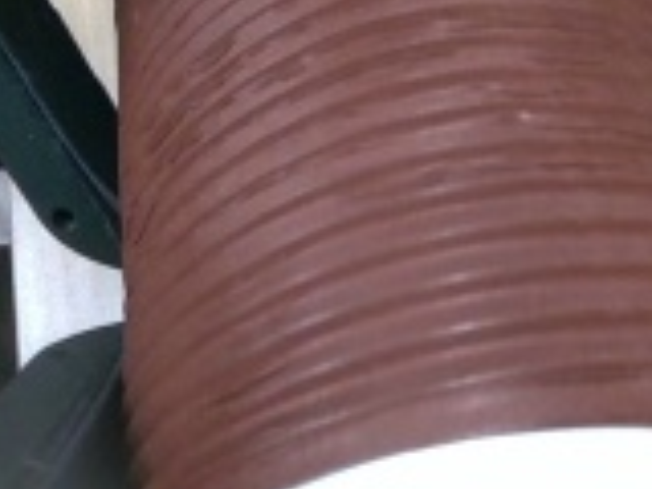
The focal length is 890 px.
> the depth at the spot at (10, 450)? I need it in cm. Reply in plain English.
Roughly 6.5 cm.
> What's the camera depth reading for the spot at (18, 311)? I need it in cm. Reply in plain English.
Roughly 22.8 cm.
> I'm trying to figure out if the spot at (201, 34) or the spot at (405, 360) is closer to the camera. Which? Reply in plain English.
It's the spot at (405, 360).
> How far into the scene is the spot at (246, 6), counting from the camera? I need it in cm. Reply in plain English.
Somewhere near 7.9 cm.
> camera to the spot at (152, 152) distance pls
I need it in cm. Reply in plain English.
Roughly 8.3 cm.
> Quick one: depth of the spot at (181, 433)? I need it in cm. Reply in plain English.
That's 6.6 cm.
